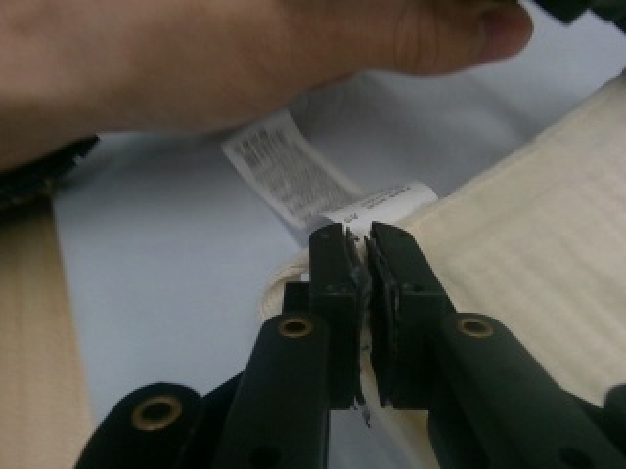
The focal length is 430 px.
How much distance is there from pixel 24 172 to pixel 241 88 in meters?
0.111

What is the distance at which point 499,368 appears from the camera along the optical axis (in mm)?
61

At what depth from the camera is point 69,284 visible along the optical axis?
6.32 inches

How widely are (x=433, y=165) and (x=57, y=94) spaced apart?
0.129 m

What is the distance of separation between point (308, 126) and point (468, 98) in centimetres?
6.8

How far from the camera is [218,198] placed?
167 millimetres

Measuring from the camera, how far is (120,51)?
0.388ft

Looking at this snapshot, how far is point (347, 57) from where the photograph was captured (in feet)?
0.372

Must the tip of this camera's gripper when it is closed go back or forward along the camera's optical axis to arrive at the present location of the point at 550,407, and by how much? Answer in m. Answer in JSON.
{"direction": "back", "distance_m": 0.059}

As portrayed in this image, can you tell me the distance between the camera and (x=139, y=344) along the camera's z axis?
14.2cm

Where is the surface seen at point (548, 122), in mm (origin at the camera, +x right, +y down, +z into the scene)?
(91, -43, 161)

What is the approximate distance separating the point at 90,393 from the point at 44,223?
0.269 ft

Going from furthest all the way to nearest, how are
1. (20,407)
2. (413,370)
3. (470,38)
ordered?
(20,407)
(470,38)
(413,370)

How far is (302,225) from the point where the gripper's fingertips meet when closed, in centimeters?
4.8

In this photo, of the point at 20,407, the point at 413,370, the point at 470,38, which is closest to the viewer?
the point at 413,370

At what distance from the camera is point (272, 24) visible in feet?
0.357

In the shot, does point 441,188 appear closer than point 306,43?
No

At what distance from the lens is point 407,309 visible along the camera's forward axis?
7.5 centimetres

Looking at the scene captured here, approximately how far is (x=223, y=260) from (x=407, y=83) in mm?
110

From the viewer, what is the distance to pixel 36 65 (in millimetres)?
128

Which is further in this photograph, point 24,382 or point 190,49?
point 24,382

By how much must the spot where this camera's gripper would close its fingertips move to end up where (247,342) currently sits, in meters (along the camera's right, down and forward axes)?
(-0.032, 0.027, 0.025)

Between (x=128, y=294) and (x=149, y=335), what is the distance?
0.019m

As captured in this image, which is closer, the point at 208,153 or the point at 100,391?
the point at 100,391

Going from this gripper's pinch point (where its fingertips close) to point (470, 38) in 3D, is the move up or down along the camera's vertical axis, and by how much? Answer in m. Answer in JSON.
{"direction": "up", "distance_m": 0.059}

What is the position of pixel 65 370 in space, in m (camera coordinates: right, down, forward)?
(-0.085, 0.047, 0.146)

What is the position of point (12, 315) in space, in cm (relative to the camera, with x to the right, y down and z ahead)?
(-11.4, 3.1, 16.2)
